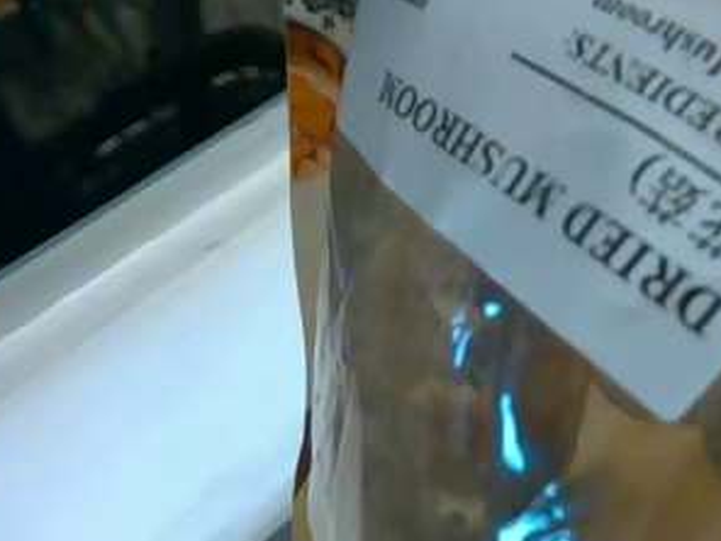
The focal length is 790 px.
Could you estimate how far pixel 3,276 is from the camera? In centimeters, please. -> 45.3 cm
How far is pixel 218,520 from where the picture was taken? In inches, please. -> 20.8 in
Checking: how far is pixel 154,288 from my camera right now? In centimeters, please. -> 45.1 cm
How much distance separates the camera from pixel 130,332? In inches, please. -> 17.7 in
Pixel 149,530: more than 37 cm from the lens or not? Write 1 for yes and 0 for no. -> 1
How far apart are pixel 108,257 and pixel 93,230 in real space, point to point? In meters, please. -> 0.018 m
